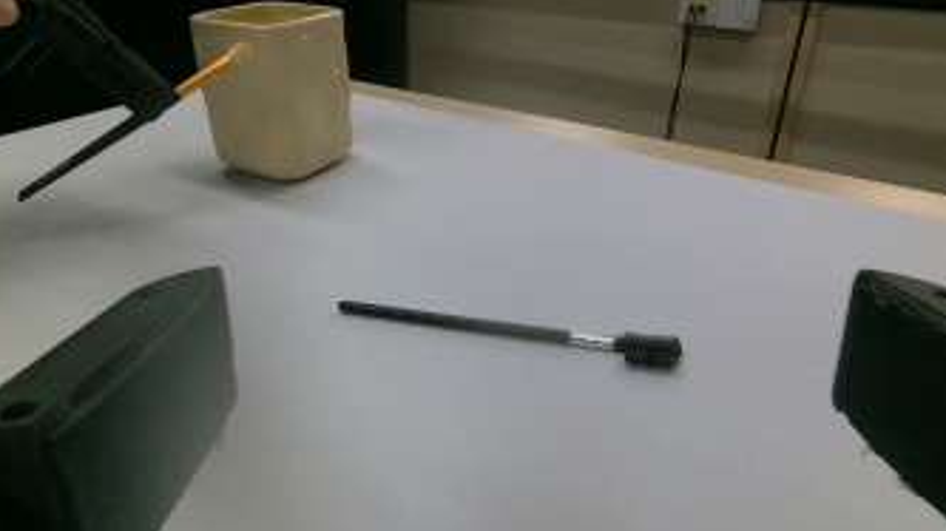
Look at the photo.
### If the wrist camera rolled 180 degrees about its lens axis, on which side of the cup at x=279, y=100 would the brush at x=651, y=353 appear, right or left?
Left.

### After turning the picture upside down, would the brush at x=651, y=353 end up nearer the top edge than the cup at x=279, y=100?
Yes.

### Would pushing the brush at x=651, y=353 away from the cup at x=279, y=100 send it rightward in this image?
Yes.

### If the image is revealed gradually from the bottom up, which of the cup at x=279, y=100 or the brush at x=651, y=353 appears last?
The cup.

